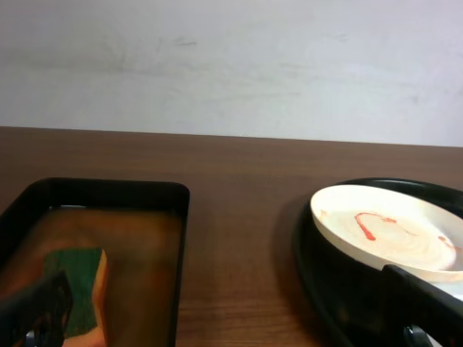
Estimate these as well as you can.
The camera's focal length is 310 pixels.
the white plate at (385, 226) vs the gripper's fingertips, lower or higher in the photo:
higher
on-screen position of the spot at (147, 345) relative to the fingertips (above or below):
below
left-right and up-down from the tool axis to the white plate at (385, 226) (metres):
right by 0.193, down by 0.152
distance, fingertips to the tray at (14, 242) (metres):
0.319
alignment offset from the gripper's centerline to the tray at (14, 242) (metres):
left by 0.220, down by 0.135
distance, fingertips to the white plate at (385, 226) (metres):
0.344
